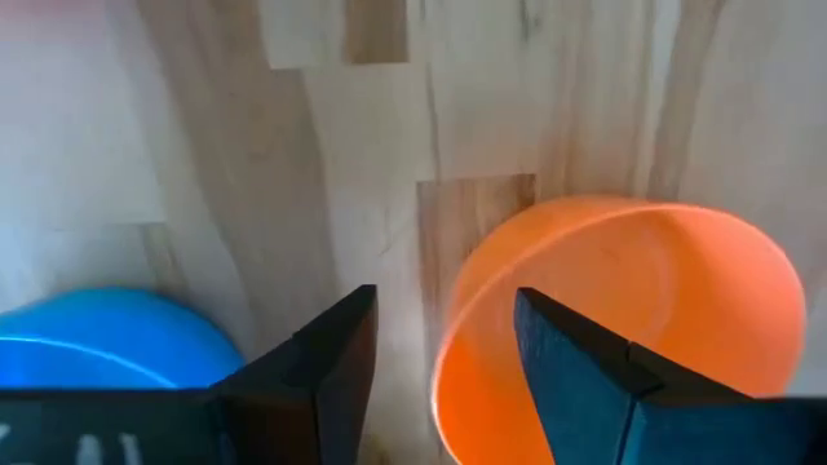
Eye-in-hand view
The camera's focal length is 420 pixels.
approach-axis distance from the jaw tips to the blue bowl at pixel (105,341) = 1.1 centimetres
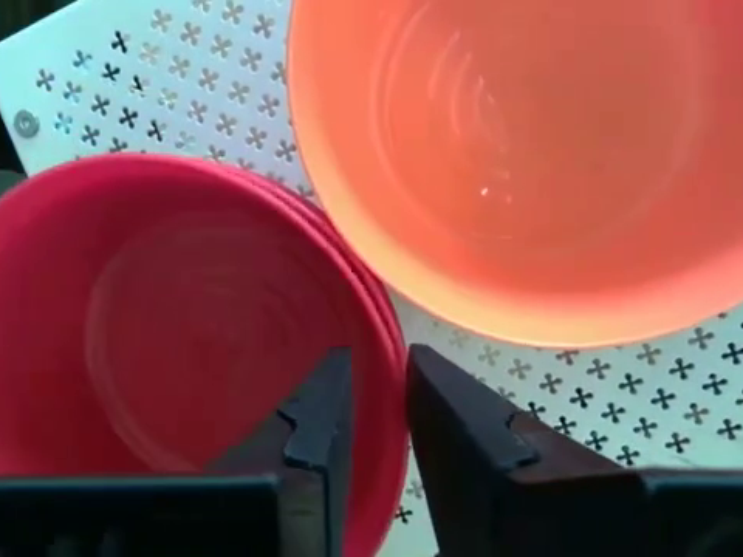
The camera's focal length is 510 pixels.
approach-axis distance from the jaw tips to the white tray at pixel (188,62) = 8.9 centimetres
